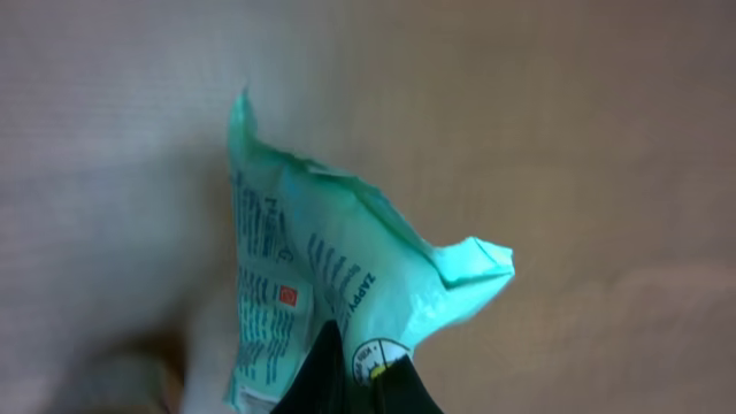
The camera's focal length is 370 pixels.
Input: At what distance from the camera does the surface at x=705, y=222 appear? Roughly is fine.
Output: 38 centimetres
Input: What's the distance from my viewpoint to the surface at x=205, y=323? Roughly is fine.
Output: 22 centimetres
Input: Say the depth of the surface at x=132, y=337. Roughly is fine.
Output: 21 centimetres
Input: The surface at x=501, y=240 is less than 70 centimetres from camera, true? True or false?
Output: True
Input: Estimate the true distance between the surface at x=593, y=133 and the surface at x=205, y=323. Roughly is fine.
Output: 33 centimetres
